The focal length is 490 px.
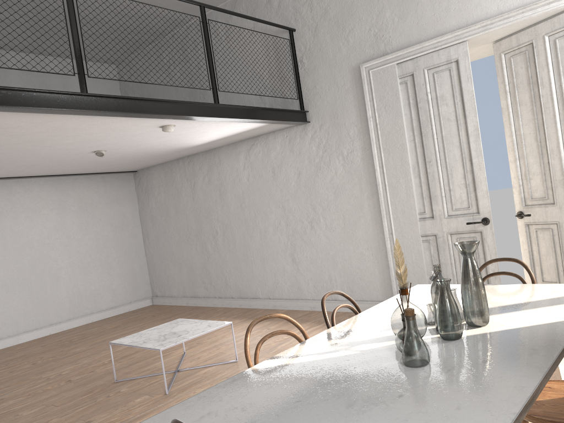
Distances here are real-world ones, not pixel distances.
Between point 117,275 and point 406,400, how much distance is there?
7731mm

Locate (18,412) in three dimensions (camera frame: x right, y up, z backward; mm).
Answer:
(-2304, -1723, -4269)

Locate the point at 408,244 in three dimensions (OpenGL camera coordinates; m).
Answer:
(1.44, -0.33, -5.55)

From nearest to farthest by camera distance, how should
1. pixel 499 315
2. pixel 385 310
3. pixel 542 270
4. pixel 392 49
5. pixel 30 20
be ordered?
pixel 499 315
pixel 385 310
pixel 542 270
pixel 392 49
pixel 30 20

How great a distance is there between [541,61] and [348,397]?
431cm

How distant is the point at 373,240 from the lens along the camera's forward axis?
5844 millimetres

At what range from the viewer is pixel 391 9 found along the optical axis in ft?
17.6

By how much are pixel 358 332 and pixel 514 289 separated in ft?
3.46

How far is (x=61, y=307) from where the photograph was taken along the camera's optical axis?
7778 mm

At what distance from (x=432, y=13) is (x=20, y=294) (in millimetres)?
6783

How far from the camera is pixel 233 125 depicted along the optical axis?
5.73 meters

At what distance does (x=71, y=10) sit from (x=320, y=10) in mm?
3059

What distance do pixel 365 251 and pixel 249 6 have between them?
12.1 feet

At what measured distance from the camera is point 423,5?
16.8ft

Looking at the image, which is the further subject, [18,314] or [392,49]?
[18,314]

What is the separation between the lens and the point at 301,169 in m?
6.42

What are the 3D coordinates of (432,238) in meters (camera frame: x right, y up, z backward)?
(1.66, -0.25, -5.40)

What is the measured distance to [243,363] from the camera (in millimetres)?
4721

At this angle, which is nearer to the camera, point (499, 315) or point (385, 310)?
point (499, 315)

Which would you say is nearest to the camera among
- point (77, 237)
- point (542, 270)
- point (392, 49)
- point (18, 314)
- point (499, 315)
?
point (499, 315)

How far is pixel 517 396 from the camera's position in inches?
58.0

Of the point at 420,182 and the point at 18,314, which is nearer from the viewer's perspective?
the point at 420,182

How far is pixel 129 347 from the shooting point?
19.7 feet
